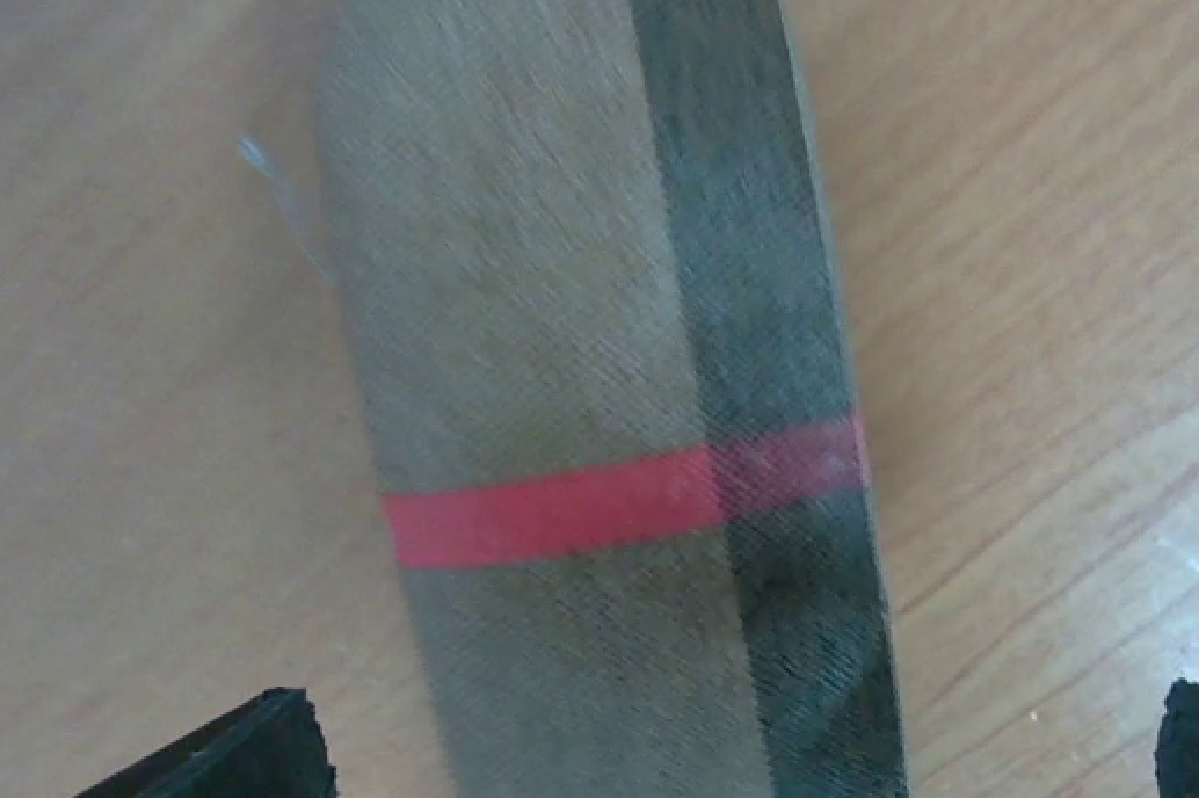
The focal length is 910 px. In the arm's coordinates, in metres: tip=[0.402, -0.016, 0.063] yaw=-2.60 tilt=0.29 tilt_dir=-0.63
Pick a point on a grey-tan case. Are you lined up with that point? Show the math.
Grey-tan case: at (606, 455)
Where the gripper would land: (764, 624)
Gap right in the image: about -0.022 m
Gap up in the image: about 0.024 m
Image right, in the arm's axes = (cos(yaw), sin(yaw)) = (cos(-2.60), sin(-2.60)) = (-0.857, -0.516)
Image up, in the arm's axes = (-sin(yaw), cos(yaw)) = (0.516, -0.857)
Move = gap right * image right + gap up * image up = -0.022 * (-0.857, -0.516) + 0.024 * (0.516, -0.857) = (0.031, -0.009) m
Goal = tip + move = (0.402, -0.016) + (0.031, -0.009) = (0.433, -0.025) m
Length of the move = sqrt(0.031^2 + (-0.009)^2) = 0.032 m
Lined up (within 0.02 m)? 0.032 >= 0.02, so no
